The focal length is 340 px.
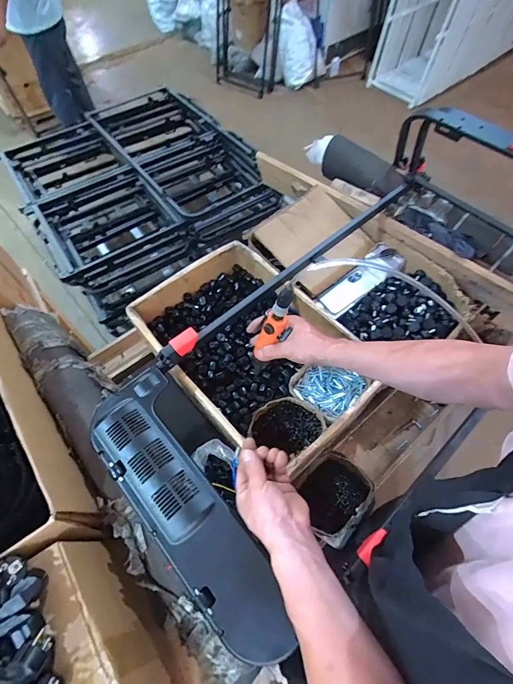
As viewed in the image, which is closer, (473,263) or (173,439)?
(173,439)

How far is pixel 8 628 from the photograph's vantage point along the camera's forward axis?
0.424 metres

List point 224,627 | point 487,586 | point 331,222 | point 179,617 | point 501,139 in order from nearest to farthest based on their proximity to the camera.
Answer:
1. point 487,586
2. point 224,627
3. point 179,617
4. point 501,139
5. point 331,222

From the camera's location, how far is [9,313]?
0.787 m

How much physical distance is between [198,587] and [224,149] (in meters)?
1.965

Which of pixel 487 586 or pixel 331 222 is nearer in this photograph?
pixel 487 586

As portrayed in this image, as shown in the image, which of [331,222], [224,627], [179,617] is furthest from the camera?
[331,222]

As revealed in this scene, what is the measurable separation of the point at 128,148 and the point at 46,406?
6.982ft

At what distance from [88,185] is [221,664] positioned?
188.0cm

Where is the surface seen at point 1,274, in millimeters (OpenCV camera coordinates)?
(-631, -168, 862)

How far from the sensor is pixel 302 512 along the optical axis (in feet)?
1.555

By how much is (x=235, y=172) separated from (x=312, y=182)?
1.073 m

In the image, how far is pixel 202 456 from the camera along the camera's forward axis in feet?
2.111

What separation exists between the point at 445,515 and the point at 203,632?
41.1 centimetres

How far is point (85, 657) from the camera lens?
1.476 ft

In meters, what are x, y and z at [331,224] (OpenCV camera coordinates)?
(0.225, -0.349, 1.019)

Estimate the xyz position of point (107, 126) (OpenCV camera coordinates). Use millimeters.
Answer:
(-892, -1290, 2076)

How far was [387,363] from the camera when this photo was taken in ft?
1.769

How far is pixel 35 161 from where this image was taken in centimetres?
188.1

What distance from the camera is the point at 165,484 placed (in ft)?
1.816

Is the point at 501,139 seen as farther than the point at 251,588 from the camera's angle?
Yes

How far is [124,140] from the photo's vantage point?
2.236 meters

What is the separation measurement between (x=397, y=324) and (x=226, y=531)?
2.021ft
